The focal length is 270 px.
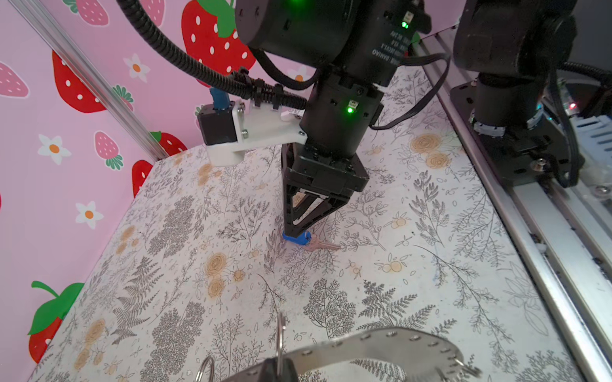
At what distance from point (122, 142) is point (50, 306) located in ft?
1.382

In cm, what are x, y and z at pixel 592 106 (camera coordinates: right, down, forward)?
(32.8, -8.8, 35.6)

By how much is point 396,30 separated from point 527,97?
226 millimetres

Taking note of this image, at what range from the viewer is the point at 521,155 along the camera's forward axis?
0.331 m

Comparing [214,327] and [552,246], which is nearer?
[552,246]

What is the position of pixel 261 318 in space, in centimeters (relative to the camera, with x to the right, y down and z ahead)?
(-5.6, 14.8, 31.1)

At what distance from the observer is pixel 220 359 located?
0.960 feet

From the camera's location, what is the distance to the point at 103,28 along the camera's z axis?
595mm

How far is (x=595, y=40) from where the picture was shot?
1.392 ft

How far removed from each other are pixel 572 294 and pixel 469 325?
0.272 ft

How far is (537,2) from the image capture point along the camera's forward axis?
267mm

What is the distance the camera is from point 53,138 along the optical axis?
1.790 ft

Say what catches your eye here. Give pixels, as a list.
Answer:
- keyring [298,238]

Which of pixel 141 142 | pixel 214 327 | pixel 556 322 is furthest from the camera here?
pixel 141 142

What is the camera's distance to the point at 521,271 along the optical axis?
0.260 m

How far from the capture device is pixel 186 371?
0.297 metres

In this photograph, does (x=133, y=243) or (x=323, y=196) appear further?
(x=133, y=243)

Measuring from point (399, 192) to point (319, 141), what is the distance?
0.179 metres
